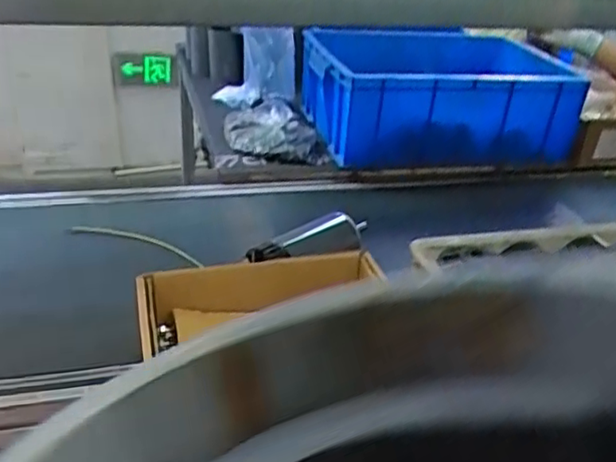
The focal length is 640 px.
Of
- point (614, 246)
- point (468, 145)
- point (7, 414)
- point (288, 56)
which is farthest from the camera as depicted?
point (288, 56)

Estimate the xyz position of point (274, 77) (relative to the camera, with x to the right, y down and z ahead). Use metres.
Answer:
(-0.078, -0.362, 1.504)

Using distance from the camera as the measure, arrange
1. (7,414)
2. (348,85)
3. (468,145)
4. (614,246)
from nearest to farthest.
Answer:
(7,414)
(614,246)
(348,85)
(468,145)

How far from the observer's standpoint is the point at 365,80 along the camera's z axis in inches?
44.65

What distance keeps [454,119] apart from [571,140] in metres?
0.250

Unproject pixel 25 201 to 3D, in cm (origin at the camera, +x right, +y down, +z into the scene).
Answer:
(-45.9, -4.8, 103.3)

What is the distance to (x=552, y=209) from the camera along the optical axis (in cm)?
134.2

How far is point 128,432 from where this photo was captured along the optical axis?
2.194 feet

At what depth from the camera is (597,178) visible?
1.315 metres

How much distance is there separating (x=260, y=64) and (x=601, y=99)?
78.2cm

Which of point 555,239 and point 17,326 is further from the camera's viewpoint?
point 17,326

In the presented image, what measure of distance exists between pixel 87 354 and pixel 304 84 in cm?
69.4

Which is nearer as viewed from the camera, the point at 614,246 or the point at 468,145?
the point at 614,246

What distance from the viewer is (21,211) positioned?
1.058 metres

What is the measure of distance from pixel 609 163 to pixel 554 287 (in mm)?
699

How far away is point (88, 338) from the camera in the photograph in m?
0.964

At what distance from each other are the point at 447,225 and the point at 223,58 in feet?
2.314

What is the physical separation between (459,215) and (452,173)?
0.334 ft

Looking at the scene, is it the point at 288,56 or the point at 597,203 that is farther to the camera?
the point at 288,56

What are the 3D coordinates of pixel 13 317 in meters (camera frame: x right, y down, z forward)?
(-0.441, 0.130, 0.955)

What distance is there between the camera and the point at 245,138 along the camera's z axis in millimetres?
1261

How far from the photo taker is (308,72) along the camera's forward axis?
1269mm

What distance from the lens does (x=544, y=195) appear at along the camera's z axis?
1326 mm
